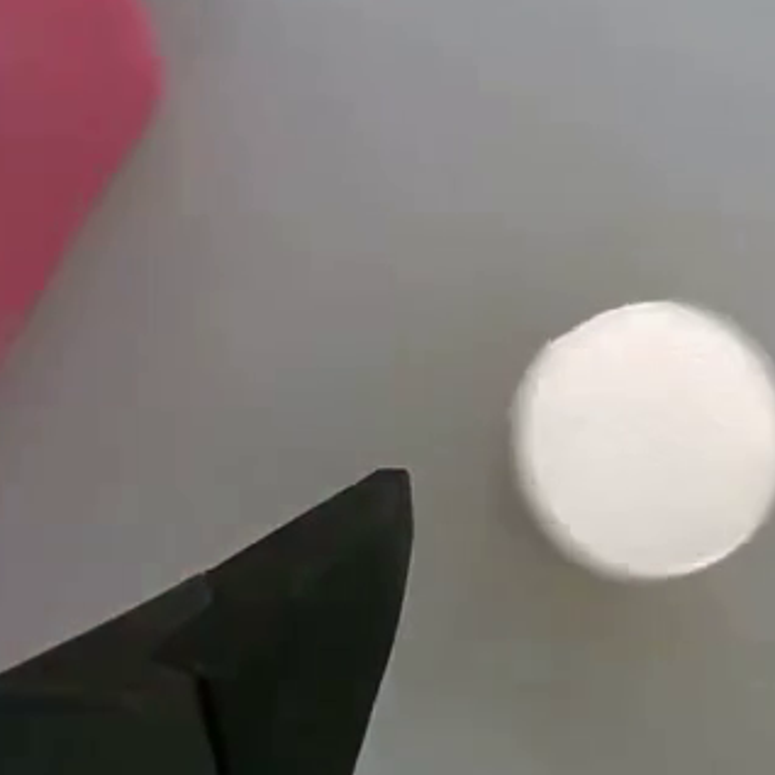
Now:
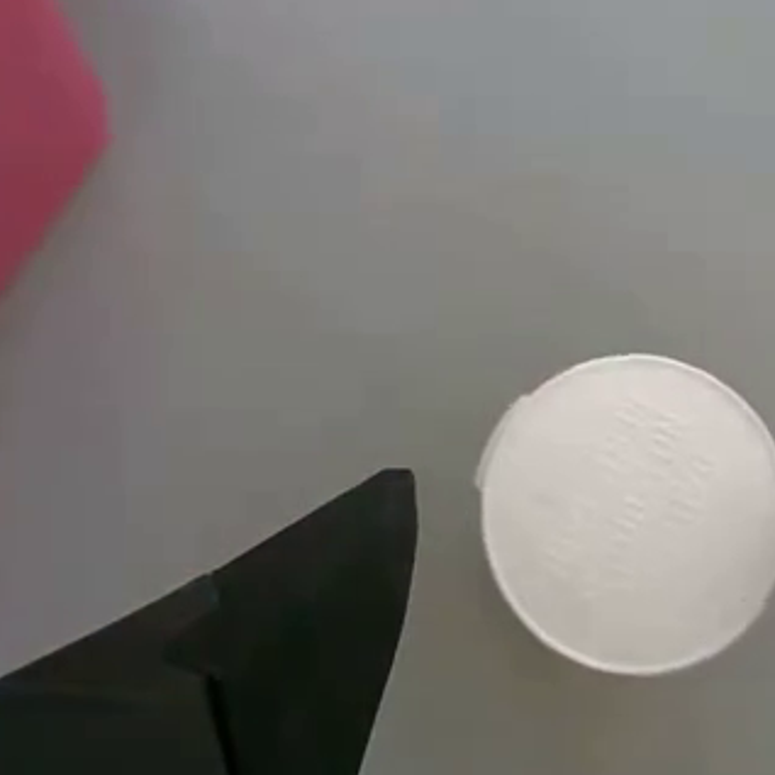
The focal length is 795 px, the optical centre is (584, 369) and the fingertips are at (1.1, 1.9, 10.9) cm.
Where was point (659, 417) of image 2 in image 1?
[683, 363]
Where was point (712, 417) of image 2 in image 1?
[731, 363]
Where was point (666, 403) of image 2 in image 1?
[691, 346]
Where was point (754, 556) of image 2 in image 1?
[759, 488]
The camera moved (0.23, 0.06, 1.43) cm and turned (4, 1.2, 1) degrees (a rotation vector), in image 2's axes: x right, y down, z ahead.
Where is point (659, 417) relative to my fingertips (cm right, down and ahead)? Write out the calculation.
Same point in image 1: (683, 363)
Lens distortion: small
Corrected for the turn = (683, 363) rotated by (-4, -1.2, -1) degrees = (667, 417)
Shift in x = 667 - 659 = 8 px, too small to triangulate
Estimated depth: about 12.1 cm
Right of the camera = (x - centre x) * depth / focal length = (659 - 584) * 12.1 / 795 = 1.1 cm
Down from the camera = (y - centre y) * depth / focal length = (417 - 369) * 12.1 / 795 = 0.7 cm
Offset = (right, down, depth) - fingertips = (1.1, 0.7, 12.1) - (1.1, 1.9, 10.9) = (0.0, -1.2, 1.2) cm
Between the fingers? no
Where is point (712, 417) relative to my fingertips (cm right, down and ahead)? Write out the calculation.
Same point in image 1: (731, 363)
Lens distortion: small
Corrected for the turn = (731, 363) rotated by (-4, -1.2, -1) degrees = (714, 416)
Shift in x = 714 - 712 = 2 px, too small to triangulate
Estimated depth: about 12.2 cm
Right of the camera = (x - centre x) * depth / focal length = (712 - 584) * 12.2 / 795 = 2.0 cm
Down from the camera = (y - centre y) * depth / focal length = (417 - 369) * 12.2 / 795 = 0.7 cm
Offset = (right, down, depth) - fingertips = (2.0, 0.7, 12.2) - (1.1, 1.9, 10.9) = (0.9, -1.2, 1.3) cm
Between the fingers? no
